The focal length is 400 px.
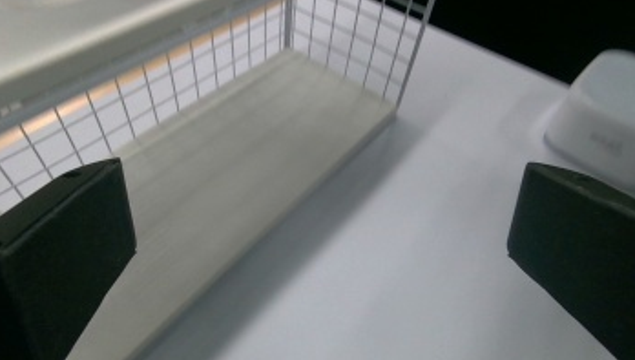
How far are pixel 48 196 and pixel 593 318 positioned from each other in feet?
0.339

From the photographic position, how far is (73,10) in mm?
129

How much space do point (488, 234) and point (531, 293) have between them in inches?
2.16

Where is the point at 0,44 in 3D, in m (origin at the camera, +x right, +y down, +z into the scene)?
(-0.094, -0.040, 0.112)

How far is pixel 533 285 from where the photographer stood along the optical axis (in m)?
0.314

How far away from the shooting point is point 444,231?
0.338 m

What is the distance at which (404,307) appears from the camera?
0.290m

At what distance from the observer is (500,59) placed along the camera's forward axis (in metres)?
0.524

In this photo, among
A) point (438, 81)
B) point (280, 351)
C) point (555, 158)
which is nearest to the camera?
point (280, 351)

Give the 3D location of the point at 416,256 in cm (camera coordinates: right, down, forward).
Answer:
(7.9, 6.1, 31.9)

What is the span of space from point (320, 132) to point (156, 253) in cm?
18.3

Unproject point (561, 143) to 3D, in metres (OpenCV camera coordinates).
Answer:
(0.244, -0.036, 0.411)

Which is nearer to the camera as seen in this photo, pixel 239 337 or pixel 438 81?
pixel 239 337

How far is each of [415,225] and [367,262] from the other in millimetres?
57

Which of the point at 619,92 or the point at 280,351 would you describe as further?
the point at 619,92

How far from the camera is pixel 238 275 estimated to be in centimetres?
29.0

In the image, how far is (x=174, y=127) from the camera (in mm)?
361

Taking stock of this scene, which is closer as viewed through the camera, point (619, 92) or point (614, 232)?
point (614, 232)

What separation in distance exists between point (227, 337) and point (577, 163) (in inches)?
14.62

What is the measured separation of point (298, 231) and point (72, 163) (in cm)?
20.4

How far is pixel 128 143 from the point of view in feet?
1.119

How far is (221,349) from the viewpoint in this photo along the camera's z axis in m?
0.254

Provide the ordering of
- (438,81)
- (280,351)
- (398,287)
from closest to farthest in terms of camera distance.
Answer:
(280,351)
(398,287)
(438,81)
